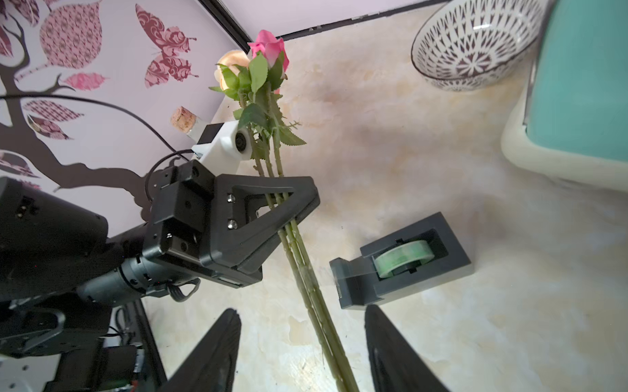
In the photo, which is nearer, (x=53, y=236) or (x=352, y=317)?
(x=53, y=236)

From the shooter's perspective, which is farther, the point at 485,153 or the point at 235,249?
the point at 485,153

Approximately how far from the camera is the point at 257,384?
0.30 meters

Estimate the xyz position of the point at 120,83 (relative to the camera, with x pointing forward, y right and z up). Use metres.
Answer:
(0.534, -0.483, 0.262)

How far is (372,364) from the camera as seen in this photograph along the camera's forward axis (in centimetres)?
9.1

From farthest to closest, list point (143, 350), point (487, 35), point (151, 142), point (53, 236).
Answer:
1. point (151, 142)
2. point (143, 350)
3. point (487, 35)
4. point (53, 236)

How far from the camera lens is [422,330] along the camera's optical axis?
0.23m

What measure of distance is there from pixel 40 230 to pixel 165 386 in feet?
0.47

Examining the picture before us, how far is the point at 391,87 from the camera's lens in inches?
13.73

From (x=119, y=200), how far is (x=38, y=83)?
0.940ft

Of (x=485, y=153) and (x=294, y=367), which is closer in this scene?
(x=485, y=153)

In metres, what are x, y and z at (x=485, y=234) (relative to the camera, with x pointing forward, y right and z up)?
(0.229, 0.162, -0.034)

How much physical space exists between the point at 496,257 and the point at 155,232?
0.28 m

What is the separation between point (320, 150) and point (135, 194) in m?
0.58

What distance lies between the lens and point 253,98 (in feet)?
0.79

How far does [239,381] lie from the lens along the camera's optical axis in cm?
31.2

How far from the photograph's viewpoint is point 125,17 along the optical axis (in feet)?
1.66

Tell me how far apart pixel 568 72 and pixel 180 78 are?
75.9 centimetres

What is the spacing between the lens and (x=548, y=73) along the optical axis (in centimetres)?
14.8

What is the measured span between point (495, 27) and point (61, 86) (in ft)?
2.59

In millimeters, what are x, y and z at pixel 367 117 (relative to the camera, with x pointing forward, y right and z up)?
(354, 81, 113)

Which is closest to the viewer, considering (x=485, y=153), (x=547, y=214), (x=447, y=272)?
(x=447, y=272)

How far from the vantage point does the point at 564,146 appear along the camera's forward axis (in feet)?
0.60
